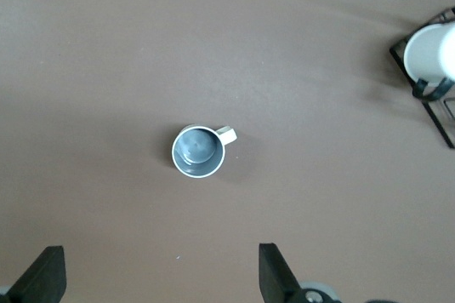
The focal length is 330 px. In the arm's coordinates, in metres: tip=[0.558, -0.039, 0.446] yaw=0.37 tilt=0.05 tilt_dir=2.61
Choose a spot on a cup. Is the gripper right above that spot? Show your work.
Cup: pixel (198, 151)
Where the gripper would land: (184, 143)
Error right in the picture ≈ 0.026 m
Error up in the picture ≈ -0.016 m
Picture right, in the arm's axes = (cos(yaw), sin(yaw)) = (cos(0.37), sin(0.37)) = (0.932, 0.362)
Picture up, in the arm's axes = (-sin(yaw), cos(yaw)) = (-0.362, 0.932)
Move = error right · picture right + error up · picture up = 0.026 · (0.932, 0.362) + (-0.016) · (-0.362, 0.932) = (0.030, -0.006) m
New position = tip + move = (0.558, -0.039) + (0.030, -0.006) = (0.588, -0.045) m
Distance to move = √(0.030² + (-0.006)²) = 0.031 m
Lined up (within 0.02 m)? 0.031 ≥ 0.02, so no
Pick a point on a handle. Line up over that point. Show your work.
Handle: pixel (227, 134)
Where the gripper would land: (184, 143)
Error right in the picture ≈ 0.074 m
Error up in the picture ≈ 0.020 m
Picture right, in the arm's axes = (cos(yaw), sin(yaw)) = (cos(0.37), sin(0.37)) = (0.932, 0.362)
Picture up, in the arm's axes = (-sin(yaw), cos(yaw)) = (-0.362, 0.932)
Move = error right · picture right + error up · picture up = 0.074 · (0.932, 0.362) + 0.020 · (-0.362, 0.932) = (0.062, 0.045) m
New position = tip + move = (0.558, -0.039) + (0.062, 0.045) = (0.620, 0.006) m
Distance to move = √(0.062² + 0.045²) = 0.077 m
Lined up before moving (within 0.02 m)? 0.077 ≥ 0.02, so no
